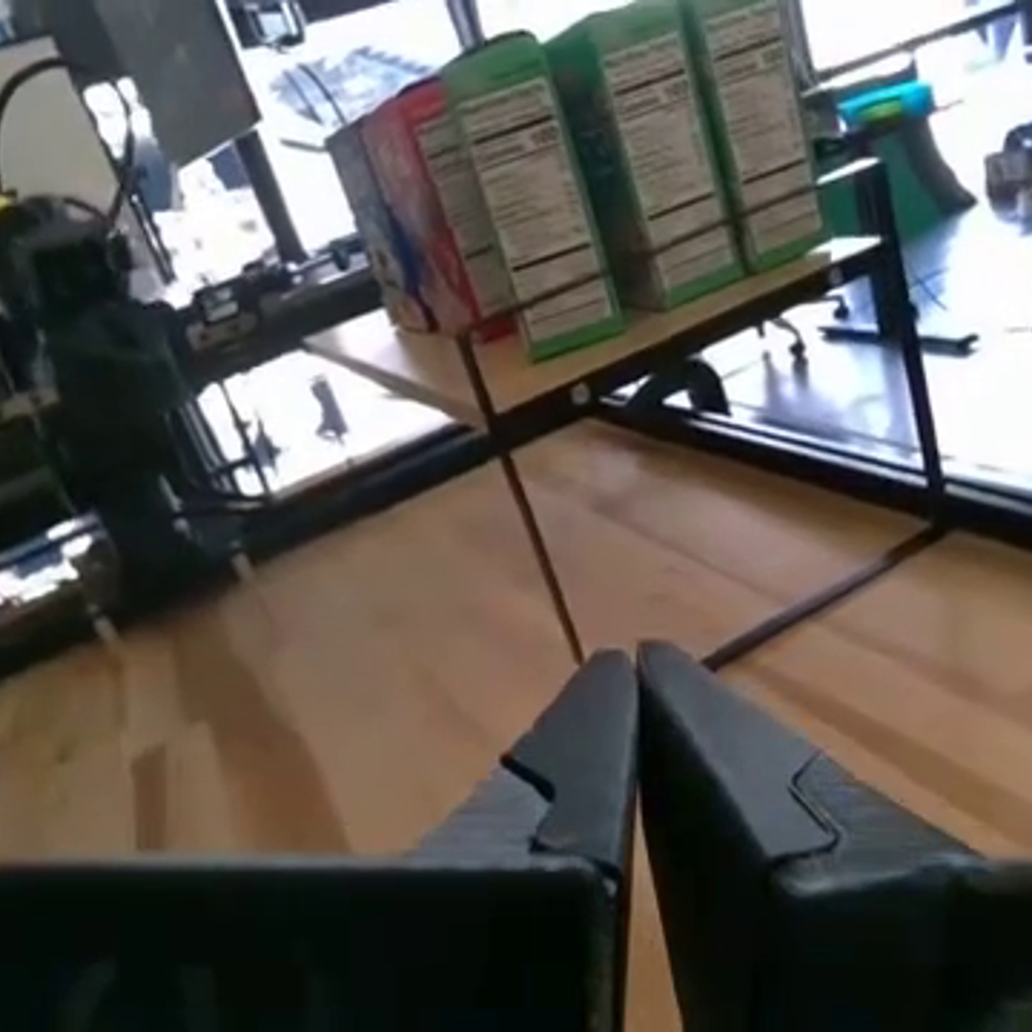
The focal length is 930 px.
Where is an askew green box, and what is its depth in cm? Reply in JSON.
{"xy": [497, 81], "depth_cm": 35.1}
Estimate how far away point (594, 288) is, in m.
0.38
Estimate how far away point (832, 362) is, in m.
3.31
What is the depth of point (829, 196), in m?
0.41
